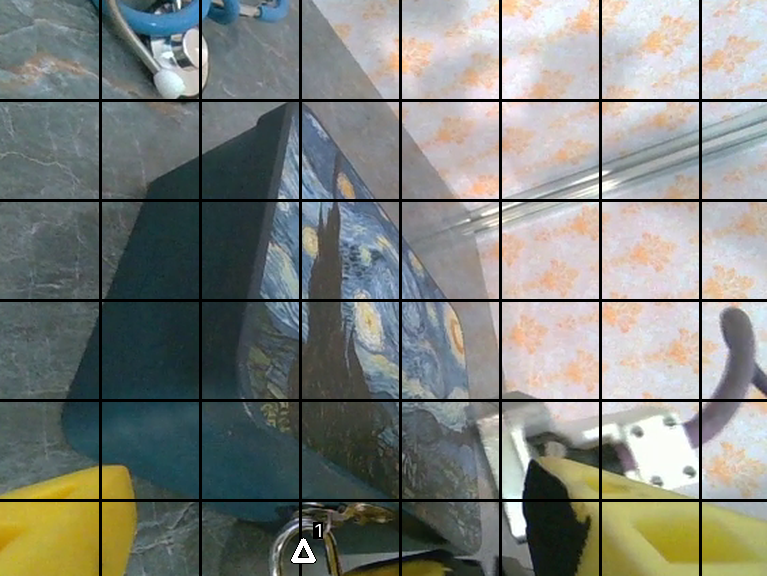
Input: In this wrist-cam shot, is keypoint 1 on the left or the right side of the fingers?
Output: Left.
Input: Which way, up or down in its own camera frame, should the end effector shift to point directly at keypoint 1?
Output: Down.
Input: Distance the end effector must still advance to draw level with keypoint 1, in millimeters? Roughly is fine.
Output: 100 mm.
